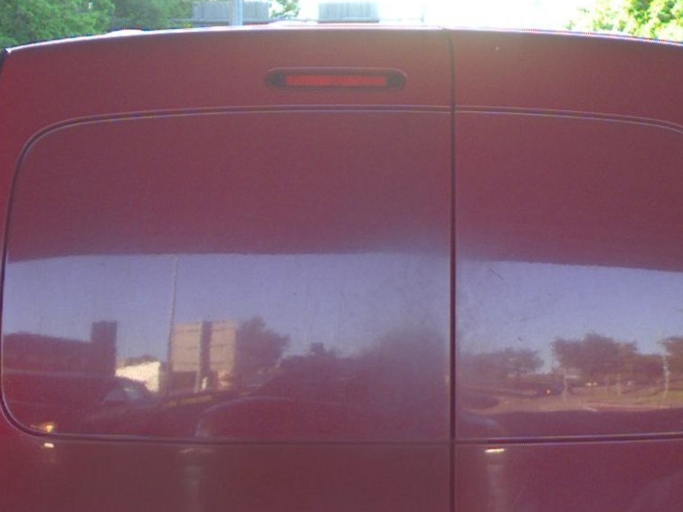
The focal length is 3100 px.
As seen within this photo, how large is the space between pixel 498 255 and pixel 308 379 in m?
0.37

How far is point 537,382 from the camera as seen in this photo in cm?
504

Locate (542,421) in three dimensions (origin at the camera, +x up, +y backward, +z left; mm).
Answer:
(-271, -5091, -330)

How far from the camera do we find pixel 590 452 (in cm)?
507

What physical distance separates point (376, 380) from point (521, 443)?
0.85 feet

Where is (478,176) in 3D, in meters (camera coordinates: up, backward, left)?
(0.13, -5.12, -0.22)

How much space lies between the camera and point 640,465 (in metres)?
5.09

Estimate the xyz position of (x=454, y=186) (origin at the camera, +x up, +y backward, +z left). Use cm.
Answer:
(11, -510, -19)

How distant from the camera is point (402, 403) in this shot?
5.06 metres

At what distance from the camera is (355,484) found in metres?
5.10

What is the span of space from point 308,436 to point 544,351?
1.34ft

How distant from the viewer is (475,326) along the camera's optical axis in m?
5.08

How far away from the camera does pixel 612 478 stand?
200 inches

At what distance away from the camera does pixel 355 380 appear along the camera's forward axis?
16.7ft

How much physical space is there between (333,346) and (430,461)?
25 centimetres

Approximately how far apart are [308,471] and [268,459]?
0.24 feet

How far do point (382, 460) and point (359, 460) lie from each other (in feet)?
0.12

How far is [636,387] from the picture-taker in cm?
509
